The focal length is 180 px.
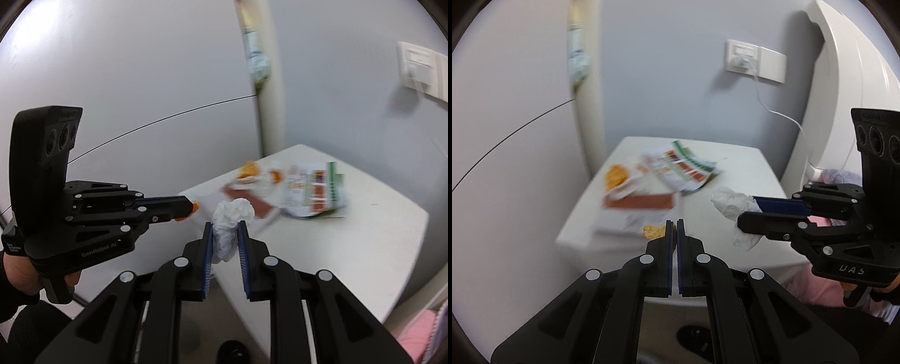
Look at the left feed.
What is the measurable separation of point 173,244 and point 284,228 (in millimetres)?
438

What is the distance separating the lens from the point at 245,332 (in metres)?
0.480

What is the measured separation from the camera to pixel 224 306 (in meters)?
0.591

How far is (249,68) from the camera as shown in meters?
0.414

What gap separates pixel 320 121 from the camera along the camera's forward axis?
0.387 m

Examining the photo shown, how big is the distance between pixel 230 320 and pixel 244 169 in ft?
1.941

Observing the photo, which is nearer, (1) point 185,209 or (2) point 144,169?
(1) point 185,209

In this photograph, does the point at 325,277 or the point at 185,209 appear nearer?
the point at 325,277

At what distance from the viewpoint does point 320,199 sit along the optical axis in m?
0.255

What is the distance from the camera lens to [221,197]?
0.314m

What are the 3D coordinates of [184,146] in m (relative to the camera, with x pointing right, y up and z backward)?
(-0.100, 0.090, -0.432)

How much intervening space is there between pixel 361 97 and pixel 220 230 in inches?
14.95

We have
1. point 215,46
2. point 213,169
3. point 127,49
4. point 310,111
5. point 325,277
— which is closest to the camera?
point 325,277

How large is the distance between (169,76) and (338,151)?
17.30 inches

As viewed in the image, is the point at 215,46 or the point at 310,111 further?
the point at 310,111

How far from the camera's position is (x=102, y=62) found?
247 millimetres

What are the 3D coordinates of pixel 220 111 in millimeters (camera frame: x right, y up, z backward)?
(-9, 185, -436)

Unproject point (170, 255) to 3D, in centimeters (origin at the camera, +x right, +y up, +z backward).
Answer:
(-18.9, -25.5, -56.6)

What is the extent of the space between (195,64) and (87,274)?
74.6cm

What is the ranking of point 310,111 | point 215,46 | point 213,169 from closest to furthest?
1. point 215,46
2. point 310,111
3. point 213,169

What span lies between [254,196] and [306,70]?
34.3 cm

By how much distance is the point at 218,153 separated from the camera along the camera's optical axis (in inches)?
19.18

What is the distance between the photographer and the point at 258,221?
248mm
